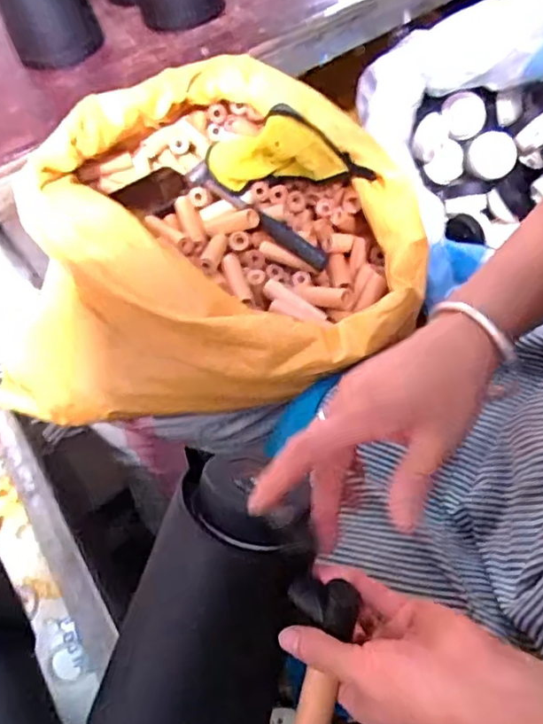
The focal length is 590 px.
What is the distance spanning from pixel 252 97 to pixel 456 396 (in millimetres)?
561

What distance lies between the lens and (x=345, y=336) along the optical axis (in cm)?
59.7

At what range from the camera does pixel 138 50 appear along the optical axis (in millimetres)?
900

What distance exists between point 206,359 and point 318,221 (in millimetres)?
237

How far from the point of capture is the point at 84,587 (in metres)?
0.586

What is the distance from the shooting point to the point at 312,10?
0.859 meters

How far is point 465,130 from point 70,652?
979 mm

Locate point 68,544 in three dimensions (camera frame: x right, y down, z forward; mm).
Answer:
(-205, 189, 621)

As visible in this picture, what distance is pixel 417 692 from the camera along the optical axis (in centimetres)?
29.4

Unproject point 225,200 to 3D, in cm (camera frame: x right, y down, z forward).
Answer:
(-5.4, -20.0, 75.8)

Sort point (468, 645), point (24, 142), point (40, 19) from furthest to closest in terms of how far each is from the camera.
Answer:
point (40, 19), point (24, 142), point (468, 645)

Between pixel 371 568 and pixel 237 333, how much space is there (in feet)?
0.947

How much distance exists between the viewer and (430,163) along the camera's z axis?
3.078ft

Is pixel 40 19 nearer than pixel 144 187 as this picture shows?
No

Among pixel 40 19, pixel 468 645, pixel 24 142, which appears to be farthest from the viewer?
pixel 40 19

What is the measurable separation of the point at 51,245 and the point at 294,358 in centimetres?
27.1

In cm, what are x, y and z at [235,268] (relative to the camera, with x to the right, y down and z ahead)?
(-4.0, -11.0, 71.8)

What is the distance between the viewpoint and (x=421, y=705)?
0.291m

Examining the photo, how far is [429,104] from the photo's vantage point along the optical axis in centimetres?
88.4

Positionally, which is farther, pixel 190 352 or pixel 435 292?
pixel 435 292

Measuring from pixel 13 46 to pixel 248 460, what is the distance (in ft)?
2.712

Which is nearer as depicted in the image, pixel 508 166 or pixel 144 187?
pixel 144 187

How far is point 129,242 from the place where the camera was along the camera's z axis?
64.2 cm
